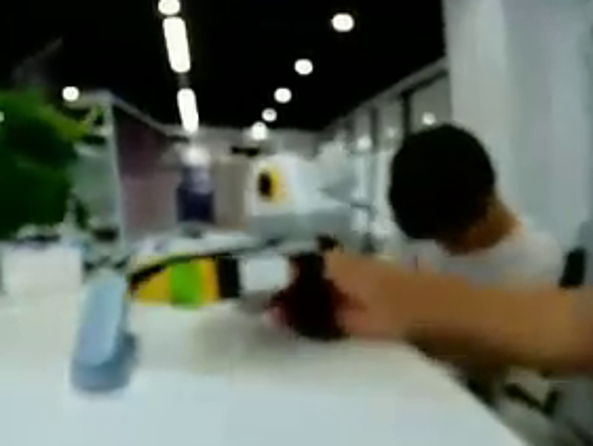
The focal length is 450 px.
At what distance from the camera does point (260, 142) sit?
6969mm

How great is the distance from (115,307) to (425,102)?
505.3 centimetres

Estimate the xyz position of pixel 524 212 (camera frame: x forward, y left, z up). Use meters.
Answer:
(2.261, -1.250, 0.131)

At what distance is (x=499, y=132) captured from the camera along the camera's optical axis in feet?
8.057

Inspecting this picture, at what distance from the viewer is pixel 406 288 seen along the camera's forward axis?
1.187 feet

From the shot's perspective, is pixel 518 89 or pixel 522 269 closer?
pixel 522 269

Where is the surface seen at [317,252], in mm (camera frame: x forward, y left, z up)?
(326, -15, -21)

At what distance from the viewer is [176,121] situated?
6.719 m

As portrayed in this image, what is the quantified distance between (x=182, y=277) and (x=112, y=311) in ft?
0.220

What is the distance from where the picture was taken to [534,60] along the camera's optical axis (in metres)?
2.259

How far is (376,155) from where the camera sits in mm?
5692

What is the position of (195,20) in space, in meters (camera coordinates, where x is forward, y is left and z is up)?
(4.217, 0.888, 2.112)

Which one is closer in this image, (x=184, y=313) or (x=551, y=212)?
(x=184, y=313)

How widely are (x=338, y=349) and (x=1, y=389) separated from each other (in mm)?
237

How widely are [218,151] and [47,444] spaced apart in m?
6.901

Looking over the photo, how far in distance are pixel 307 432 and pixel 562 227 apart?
242.5 centimetres

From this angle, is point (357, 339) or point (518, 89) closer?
point (357, 339)

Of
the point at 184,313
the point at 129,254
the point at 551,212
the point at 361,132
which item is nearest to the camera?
the point at 184,313

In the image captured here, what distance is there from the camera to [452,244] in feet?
2.868

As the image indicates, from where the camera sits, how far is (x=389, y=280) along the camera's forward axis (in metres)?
0.361

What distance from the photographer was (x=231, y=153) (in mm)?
7001

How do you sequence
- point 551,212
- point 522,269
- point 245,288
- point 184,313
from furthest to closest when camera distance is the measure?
point 551,212 > point 522,269 > point 184,313 > point 245,288

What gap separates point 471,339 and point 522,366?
0.055m
